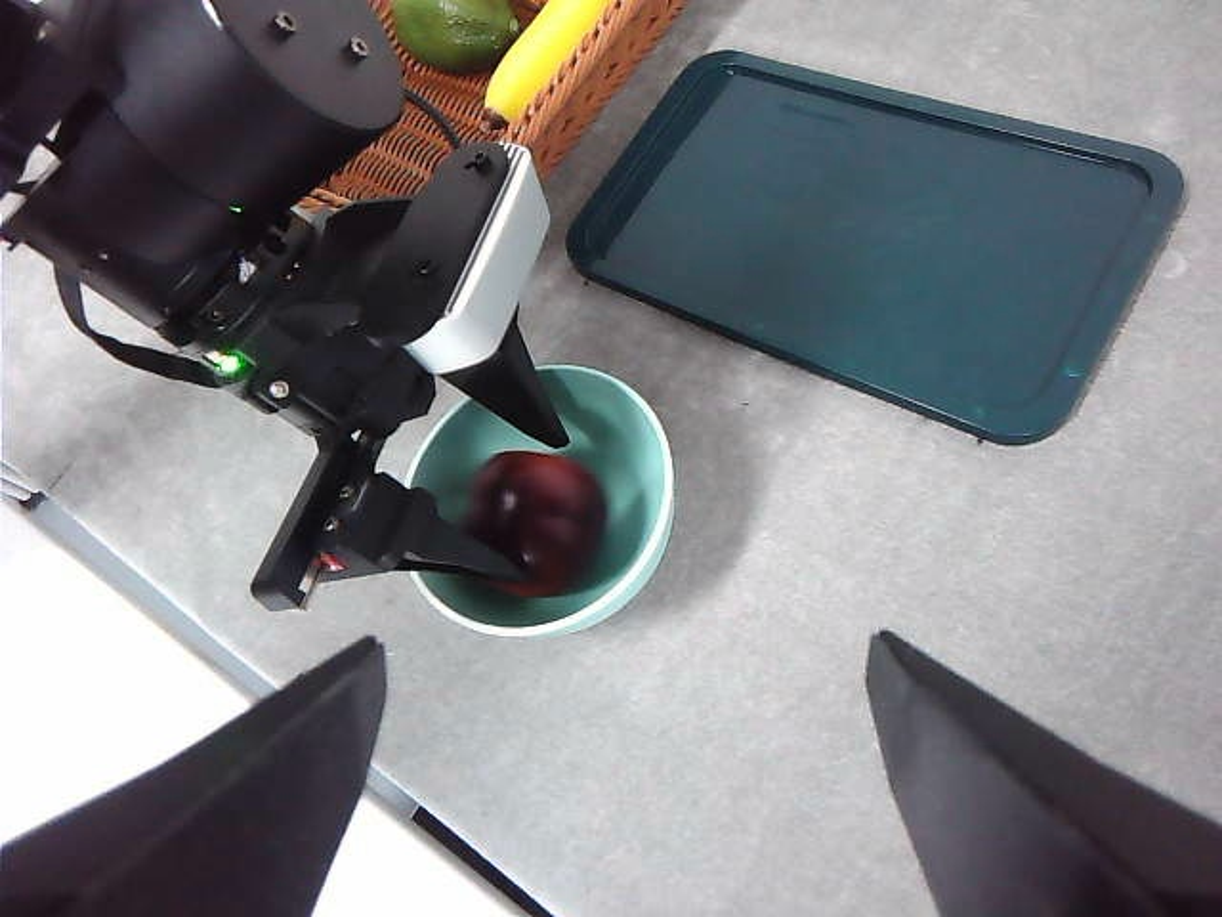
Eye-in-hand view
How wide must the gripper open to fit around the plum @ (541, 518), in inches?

About 2.3in.

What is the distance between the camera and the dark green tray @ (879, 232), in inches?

About 16.6in.

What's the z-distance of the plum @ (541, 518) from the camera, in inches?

About 13.5in.

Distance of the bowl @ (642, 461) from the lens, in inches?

About 14.5in.

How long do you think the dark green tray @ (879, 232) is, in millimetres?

About 268mm.

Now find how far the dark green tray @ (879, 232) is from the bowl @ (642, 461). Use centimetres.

About 17.0cm.

